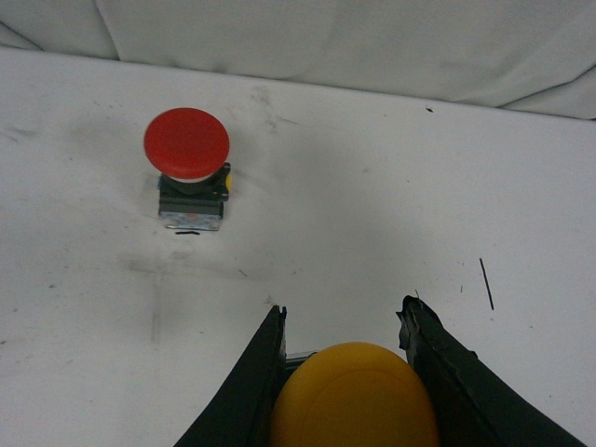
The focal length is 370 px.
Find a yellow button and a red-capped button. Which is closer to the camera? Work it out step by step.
Yellow button: pixel (354, 396), depth ~ 7.3 cm
Red-capped button: pixel (188, 168), depth ~ 16.9 cm
Compare the depths: 7.3 < 16.9
Closer: yellow button
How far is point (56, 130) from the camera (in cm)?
24.2
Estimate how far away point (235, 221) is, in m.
0.243
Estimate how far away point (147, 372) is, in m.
0.197
